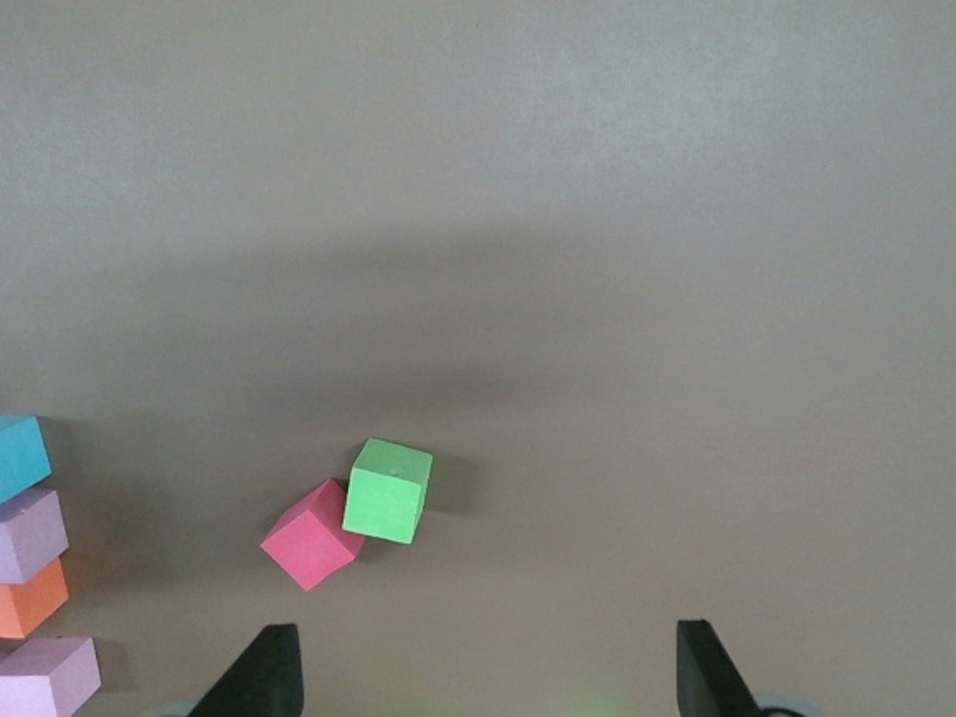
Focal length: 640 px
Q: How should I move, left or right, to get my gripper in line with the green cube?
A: left
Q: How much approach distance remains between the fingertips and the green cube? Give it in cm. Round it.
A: 36
